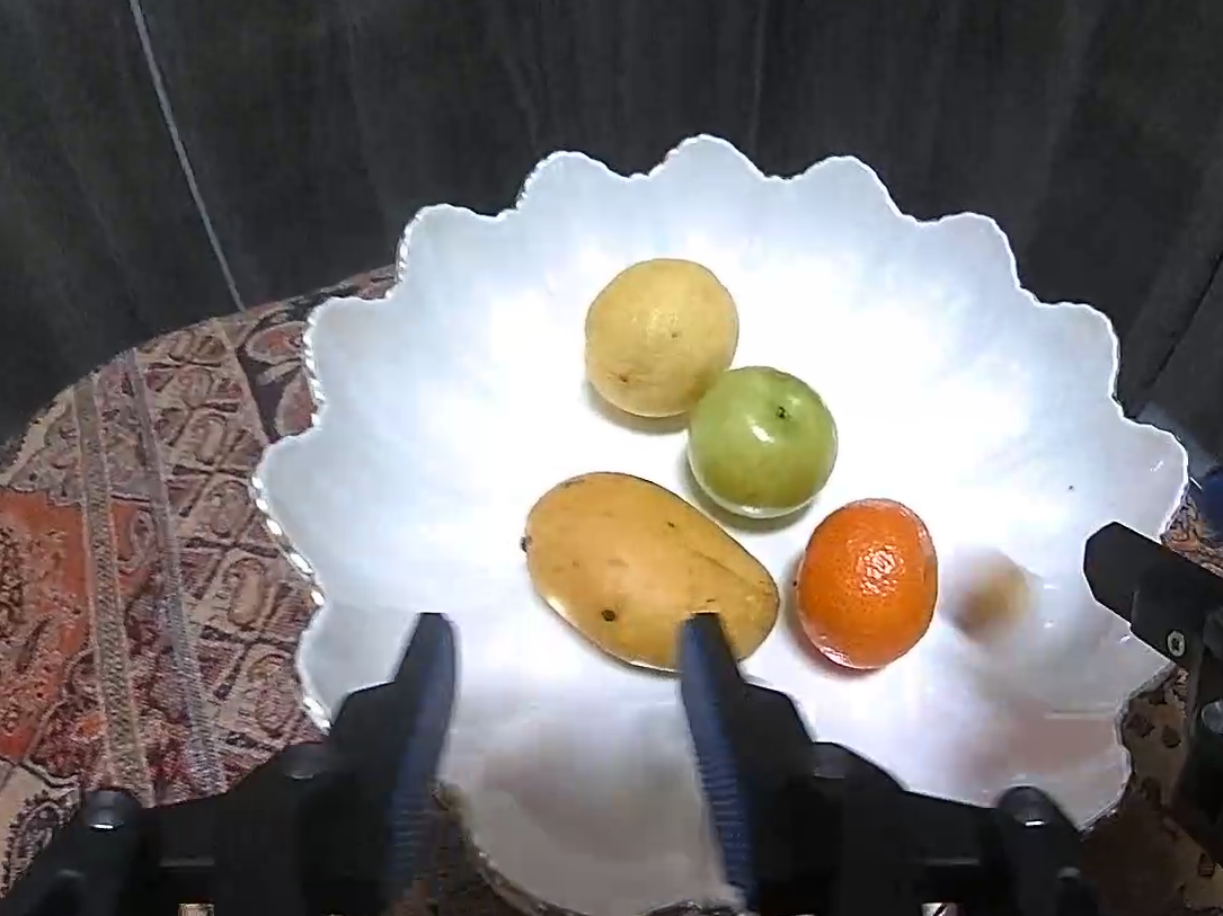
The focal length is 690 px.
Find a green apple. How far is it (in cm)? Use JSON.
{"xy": [759, 429], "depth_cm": 19.9}
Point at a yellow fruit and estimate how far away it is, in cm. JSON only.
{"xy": [665, 318], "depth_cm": 22.0}
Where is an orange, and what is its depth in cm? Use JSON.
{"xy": [866, 587], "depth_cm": 16.8}
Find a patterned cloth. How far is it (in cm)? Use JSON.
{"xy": [102, 617], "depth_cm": 21.3}
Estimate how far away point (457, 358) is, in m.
0.243
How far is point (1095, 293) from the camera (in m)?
0.328
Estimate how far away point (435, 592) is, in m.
0.195
